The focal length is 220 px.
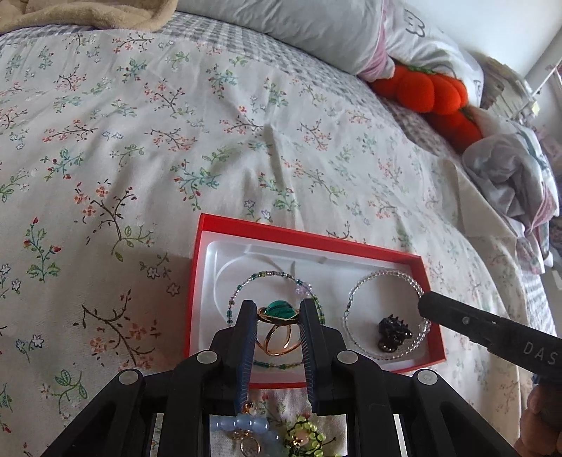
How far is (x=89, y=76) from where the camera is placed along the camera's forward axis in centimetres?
23.6

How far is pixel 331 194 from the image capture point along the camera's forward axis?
11.05 inches

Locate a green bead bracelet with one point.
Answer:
[240,287]

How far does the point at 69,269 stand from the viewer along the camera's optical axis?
12.9 centimetres

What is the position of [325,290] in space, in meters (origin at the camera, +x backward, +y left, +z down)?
(-0.172, -0.029, 0.036)

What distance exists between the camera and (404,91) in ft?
2.051

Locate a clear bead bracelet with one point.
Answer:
[383, 281]

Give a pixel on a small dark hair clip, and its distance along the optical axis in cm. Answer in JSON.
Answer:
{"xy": [392, 333], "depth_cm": 15.7}

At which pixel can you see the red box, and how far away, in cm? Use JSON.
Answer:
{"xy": [309, 242], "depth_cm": 16.9}

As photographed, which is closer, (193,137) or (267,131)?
(193,137)

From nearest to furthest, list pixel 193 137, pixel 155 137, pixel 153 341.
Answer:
1. pixel 153 341
2. pixel 155 137
3. pixel 193 137

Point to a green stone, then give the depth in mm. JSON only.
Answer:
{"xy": [279, 311], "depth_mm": 127}

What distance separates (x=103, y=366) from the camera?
113 millimetres

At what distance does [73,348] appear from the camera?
4.20 inches

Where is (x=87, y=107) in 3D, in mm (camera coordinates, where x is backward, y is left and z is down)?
(-212, 228, -152)

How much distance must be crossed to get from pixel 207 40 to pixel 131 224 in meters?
0.341

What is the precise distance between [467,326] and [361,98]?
19.37 inches

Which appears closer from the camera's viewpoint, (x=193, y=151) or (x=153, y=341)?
(x=153, y=341)

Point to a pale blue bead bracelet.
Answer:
(242, 424)

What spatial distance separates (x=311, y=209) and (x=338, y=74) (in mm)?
499

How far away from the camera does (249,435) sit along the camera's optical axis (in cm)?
13.2

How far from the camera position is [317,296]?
0.167 meters

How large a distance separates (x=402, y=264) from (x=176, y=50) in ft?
1.284
